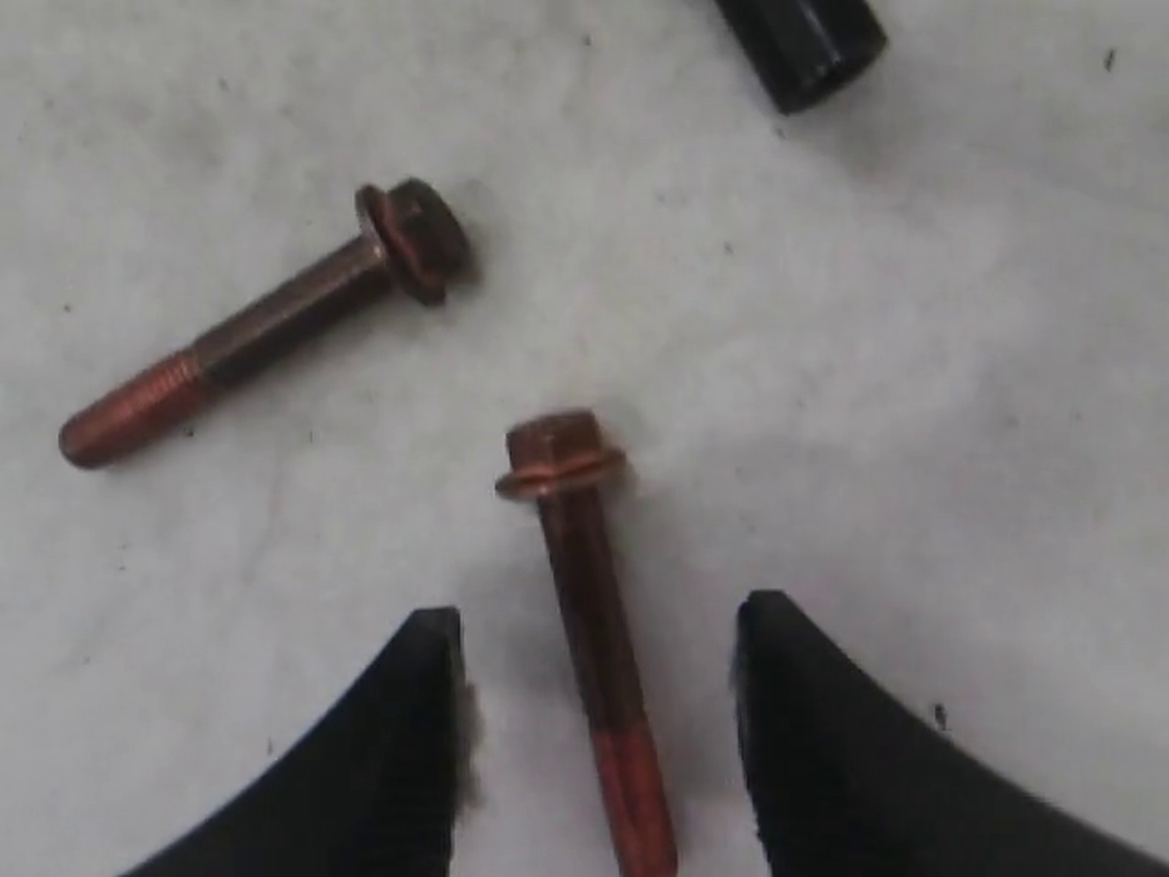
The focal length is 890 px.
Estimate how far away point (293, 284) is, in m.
0.140
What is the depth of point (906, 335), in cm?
13.9
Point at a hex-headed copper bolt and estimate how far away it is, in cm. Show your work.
Pixel: (581, 550)
Edge pixels: (551, 412), (605, 811)
Apparent span = √((605 - 551)² + (811 - 412)²) = 403 px
Real span ≈ 6.3 cm
Distance from the camera = focal length × real span / apparent span = 890 × 6.3 / 403 = 13.9 cm
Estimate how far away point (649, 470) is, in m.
0.143
